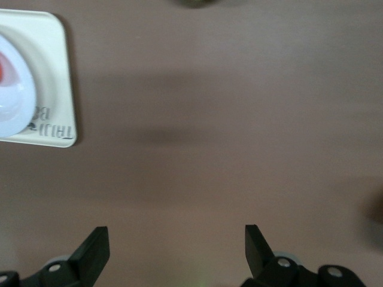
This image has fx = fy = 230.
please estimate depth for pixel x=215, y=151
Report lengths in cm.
It's about 48.4 cm away.
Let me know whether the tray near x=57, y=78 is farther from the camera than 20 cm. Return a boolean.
true
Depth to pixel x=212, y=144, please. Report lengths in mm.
479 mm or so.
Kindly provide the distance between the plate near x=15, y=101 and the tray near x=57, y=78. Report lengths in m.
My estimate is 0.115 m.
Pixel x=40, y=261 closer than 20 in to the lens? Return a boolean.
false
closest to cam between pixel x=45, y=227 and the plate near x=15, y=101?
The closer one is the plate near x=15, y=101.
